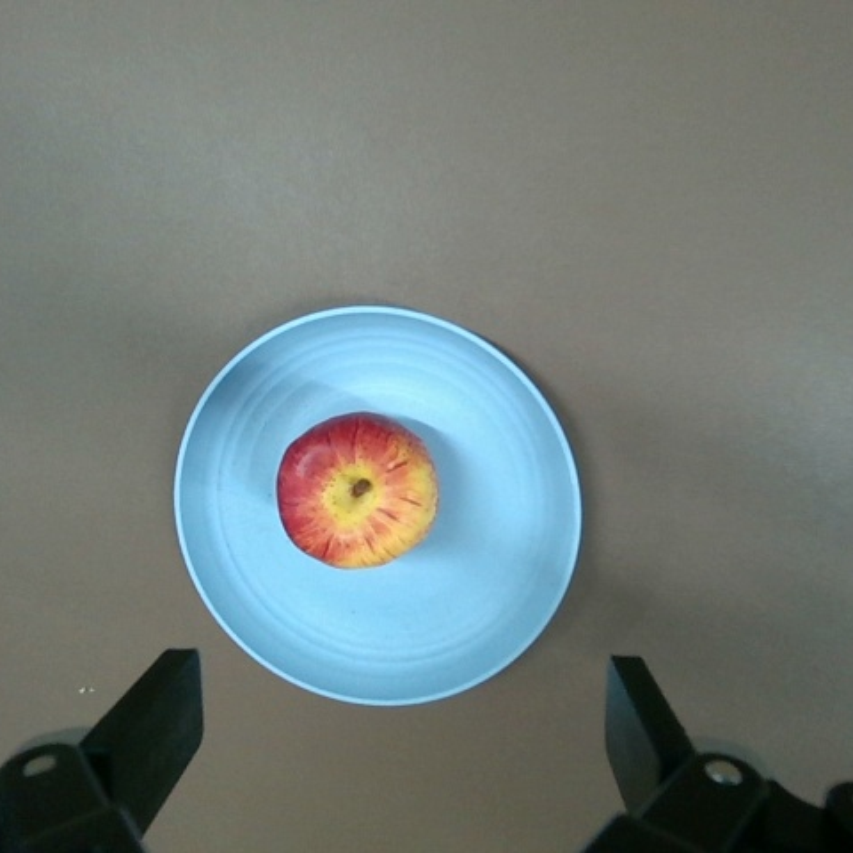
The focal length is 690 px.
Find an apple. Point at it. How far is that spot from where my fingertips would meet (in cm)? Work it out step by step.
Where the fingertips would meet: pixel (404, 694), depth ~ 16.4 cm
Apple: pixel (358, 480), depth ~ 29.1 cm
Forward = object depth - fingertip depth = 29.1 - 16.4 = 12.7 cm
Right of the fingertips ~ -2.8 cm
Down from the fingertips ~ -4.3 cm
Total distance = sqrt(forward**2 + right**2 + down**2) = sqrt(12.7**2 + (-2.8)**2 + (-4.3)**2) = 13.7 cm
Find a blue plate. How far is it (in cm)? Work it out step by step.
Pixel: (404, 631)
Edge pixels: (232, 360), (523, 651)
Size in pixels = sqrt((523 - 232)**2 + (651 - 360)**2) = 412 px
Actual size ~ 19.8 cm
Depth = focal length * actual size / size in pixels = 690 * 19.8 / 412 = 33.2 cm
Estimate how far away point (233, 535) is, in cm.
35.8
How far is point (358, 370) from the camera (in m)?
0.340
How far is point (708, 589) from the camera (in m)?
0.348
